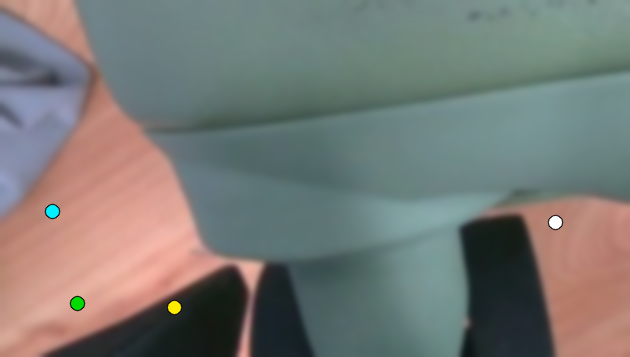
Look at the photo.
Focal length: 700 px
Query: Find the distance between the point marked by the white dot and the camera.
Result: Approximately 278 millimeters.
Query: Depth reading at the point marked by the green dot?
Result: Approximately 325 millimeters.
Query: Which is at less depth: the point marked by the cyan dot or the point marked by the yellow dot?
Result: The point marked by the yellow dot.
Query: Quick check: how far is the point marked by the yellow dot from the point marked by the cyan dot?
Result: Approximately 209 millimeters.
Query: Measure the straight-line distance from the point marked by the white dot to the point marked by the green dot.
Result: Approximately 211 millimeters.
